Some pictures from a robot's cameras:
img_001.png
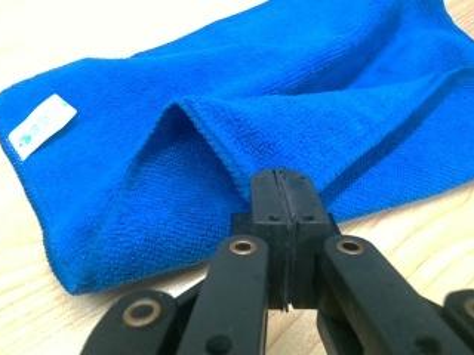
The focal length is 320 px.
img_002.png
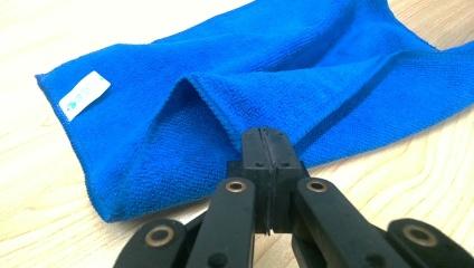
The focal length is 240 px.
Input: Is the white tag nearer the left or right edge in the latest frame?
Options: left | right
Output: left
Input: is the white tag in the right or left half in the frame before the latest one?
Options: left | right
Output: left
